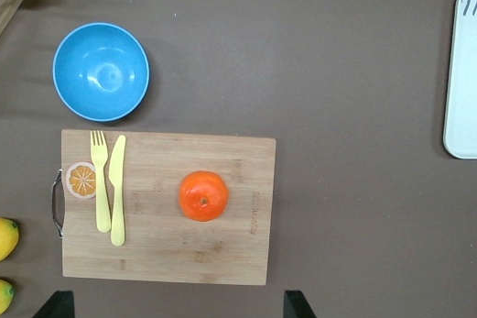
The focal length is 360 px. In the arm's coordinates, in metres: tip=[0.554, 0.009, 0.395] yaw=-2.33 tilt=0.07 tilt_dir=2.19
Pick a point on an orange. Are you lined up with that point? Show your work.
Orange: pixel (202, 188)
Where the gripper would land: (199, 165)
Offset right in the picture ≈ 0.006 m
Offset up in the picture ≈ -0.023 m
Picture right, in the arm's axes = (cos(yaw), sin(yaw)) = (cos(-2.33), sin(-2.33)) = (-0.688, -0.725)
Picture up, in the arm's axes = (-sin(yaw), cos(yaw)) = (0.725, -0.688)
Move = offset right × picture right + offset up × picture up = 0.006 × (-0.688, -0.725) + (-0.023) × (0.725, -0.688) = (-0.021, 0.011) m
New position = tip + move = (0.554, 0.009) + (-0.021, 0.011) = (0.533, 0.020) m
Distance to move = √((-0.021)² + 0.011²) = 0.024 m
Lined up (within 0.02 m)? 0.024 ≥ 0.02, so no
